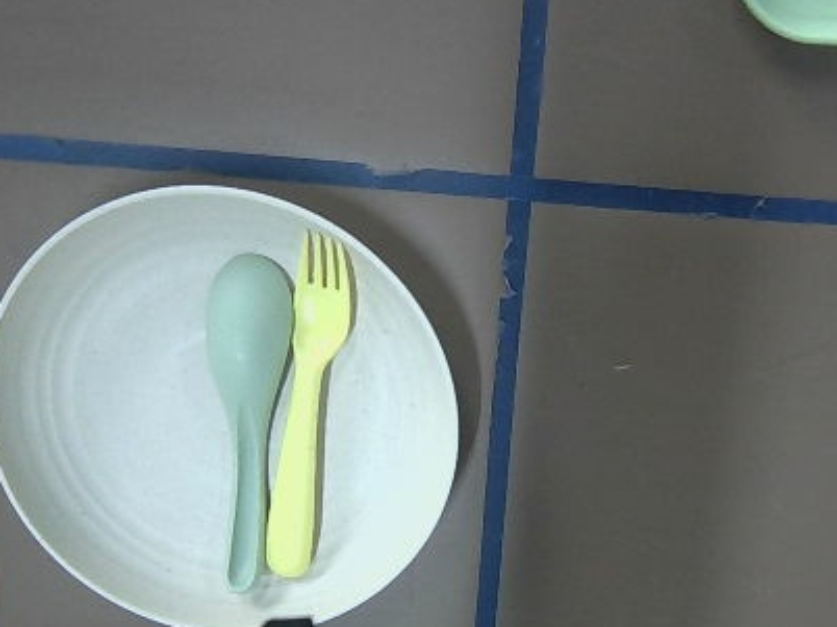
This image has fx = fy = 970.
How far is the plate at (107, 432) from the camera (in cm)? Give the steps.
Physical size ≈ 20.0 cm
Edge pixels: (48, 240), (390, 582)
Apparent size = √((390 - 48)² + (582 - 240)²) = 484 px
Distance = focal length · physical size / apparent size = 970 · 20.0 / 484 = 40.1 cm
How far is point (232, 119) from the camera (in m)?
0.394
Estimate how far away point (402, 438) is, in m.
0.431
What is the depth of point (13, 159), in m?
0.397
